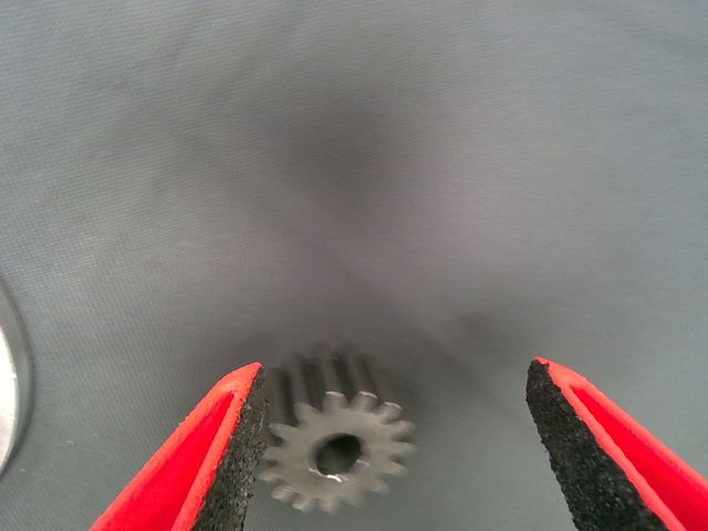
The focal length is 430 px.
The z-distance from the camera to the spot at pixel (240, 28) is 0.093 metres.
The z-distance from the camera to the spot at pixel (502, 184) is 0.121 metres.
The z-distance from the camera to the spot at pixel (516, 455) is 0.167 metres.
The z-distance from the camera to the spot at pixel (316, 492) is 0.119 metres.
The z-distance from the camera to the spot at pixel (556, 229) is 0.131 metres.
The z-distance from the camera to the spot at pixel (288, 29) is 0.095 metres.
